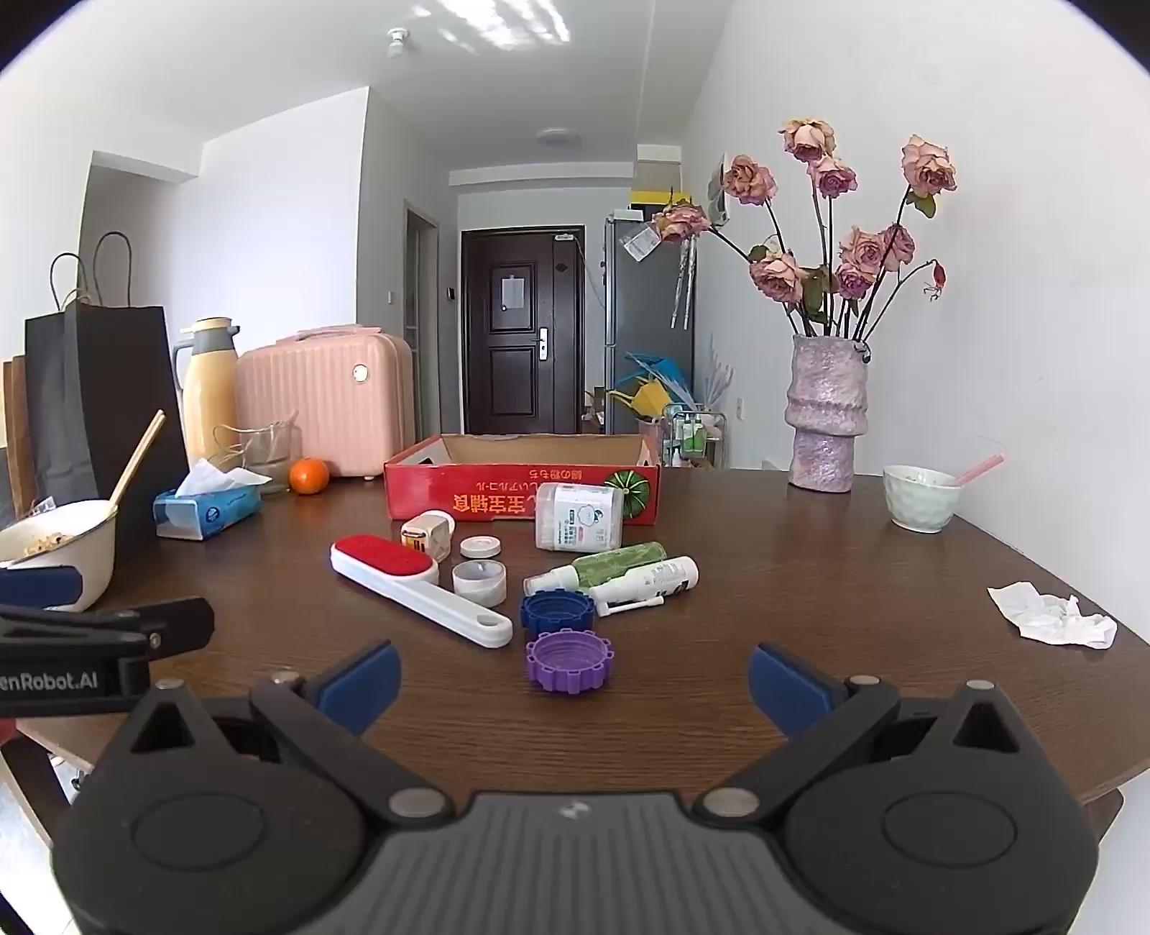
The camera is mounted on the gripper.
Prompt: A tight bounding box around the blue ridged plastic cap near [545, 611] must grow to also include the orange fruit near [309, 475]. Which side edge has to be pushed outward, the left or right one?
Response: left

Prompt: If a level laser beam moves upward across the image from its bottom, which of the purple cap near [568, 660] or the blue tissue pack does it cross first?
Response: the purple cap

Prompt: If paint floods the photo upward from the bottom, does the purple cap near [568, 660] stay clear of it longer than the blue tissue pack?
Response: no

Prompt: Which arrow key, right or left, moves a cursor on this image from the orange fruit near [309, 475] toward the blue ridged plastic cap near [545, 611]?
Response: right

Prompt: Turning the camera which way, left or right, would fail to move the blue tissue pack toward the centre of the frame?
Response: right

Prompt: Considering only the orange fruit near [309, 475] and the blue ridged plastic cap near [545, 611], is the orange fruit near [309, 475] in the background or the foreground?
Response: the background

